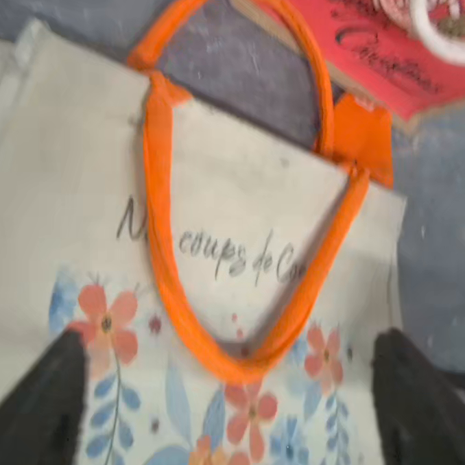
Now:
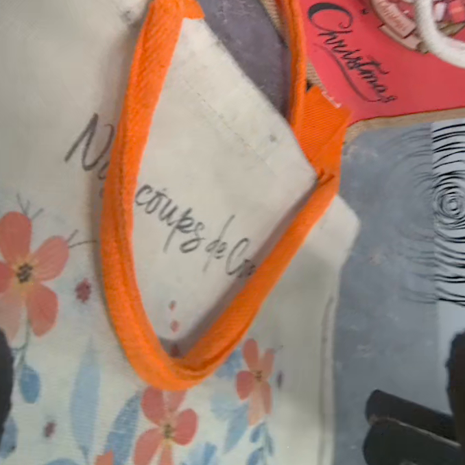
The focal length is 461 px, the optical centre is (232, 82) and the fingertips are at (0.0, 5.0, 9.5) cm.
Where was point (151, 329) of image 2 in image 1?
[213, 340]
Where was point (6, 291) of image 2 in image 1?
[95, 339]
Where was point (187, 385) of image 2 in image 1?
[259, 375]
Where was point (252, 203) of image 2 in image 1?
[286, 218]
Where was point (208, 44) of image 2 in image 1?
[203, 114]
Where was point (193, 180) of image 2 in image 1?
[224, 217]
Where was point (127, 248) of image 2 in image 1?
[177, 285]
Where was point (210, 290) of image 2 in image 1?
[266, 297]
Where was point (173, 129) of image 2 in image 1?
[194, 185]
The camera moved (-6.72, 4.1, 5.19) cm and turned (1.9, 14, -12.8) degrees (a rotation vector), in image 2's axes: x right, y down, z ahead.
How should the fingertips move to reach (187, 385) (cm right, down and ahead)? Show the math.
Match in image 1: (259, 375)
Lens distortion: small
With the camera's turn undone = (259, 375) rotated by (-1.9, -14, 12.8) degrees = (74, 393)
Shift in x = 74 − 187 = -113 px
Pixels from centre = 74 − 232 = -158 px
Depth = (focal length × move right − pixels from centre × move ahead) / shift = (461 × (-6.72) − (-158) × 5.19) / (-113) = (-3097.92 − (-820.02)) / (-113) = -2277.9 / (-113) = 20.2 cm
Right of the camera ≈ -2.0 cm
Down from the camera ≈ 12.4 cm
Offset = (right, down, depth) − fingertips = (-2.0, 12.4, 20.2) − (0.0, 5.0, 9.5) = (-2.0, 7.4, 10.7) cm
Would the fingertips close on that exact spot? no
